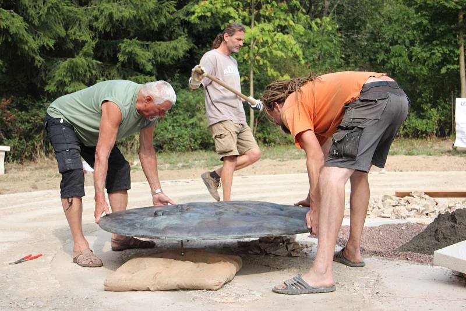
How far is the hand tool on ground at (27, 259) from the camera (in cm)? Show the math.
Edges: (9, 263), (42, 254)
True size ~ 24.9 cm
Apparent size = sqrt((42 - 9)**2 + (263 - 254)**2) = 34 px
Focal length ~ 570 px
Depth = focal length * true size / apparent size = 570 * 24.9 / 34 = 417.4 cm
